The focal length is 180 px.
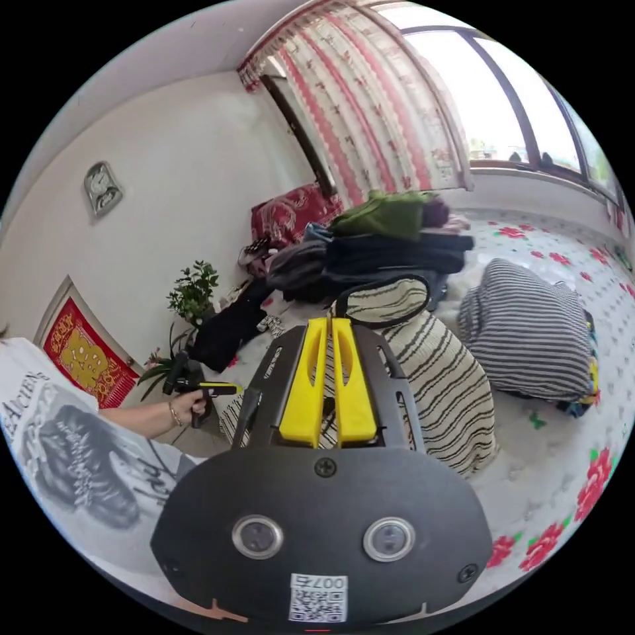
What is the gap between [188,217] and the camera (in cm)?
104.6

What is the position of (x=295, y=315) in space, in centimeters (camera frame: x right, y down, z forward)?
(-11.5, -4.2, 83.7)

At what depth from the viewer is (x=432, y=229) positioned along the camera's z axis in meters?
0.315

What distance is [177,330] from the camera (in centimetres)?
116.4

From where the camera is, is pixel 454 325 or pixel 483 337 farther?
pixel 454 325

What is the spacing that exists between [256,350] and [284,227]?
0.884 metres

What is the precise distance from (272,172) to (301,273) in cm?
136.0

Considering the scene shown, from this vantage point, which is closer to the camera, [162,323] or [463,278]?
[463,278]

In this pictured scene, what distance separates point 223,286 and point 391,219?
1.395 metres

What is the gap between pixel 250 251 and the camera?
1.302 meters

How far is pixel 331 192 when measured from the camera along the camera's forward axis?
4.089 feet

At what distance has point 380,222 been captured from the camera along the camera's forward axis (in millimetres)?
361

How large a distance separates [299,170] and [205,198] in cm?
90.7

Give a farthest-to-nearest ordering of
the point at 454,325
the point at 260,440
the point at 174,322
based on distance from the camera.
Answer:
the point at 174,322 > the point at 454,325 > the point at 260,440

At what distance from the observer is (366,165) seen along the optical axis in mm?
1077

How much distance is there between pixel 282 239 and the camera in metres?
1.176

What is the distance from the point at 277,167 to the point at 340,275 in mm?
1614

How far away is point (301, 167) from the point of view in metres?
1.384

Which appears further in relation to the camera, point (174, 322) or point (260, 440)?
point (174, 322)

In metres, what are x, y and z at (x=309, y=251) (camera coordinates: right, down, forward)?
(-0.042, -0.283, 0.693)

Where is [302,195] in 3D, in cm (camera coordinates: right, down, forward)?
(-13.5, -96.7, 119.7)

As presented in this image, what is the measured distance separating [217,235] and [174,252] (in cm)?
36.2

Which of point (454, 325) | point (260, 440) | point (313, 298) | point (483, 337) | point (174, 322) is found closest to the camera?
point (260, 440)
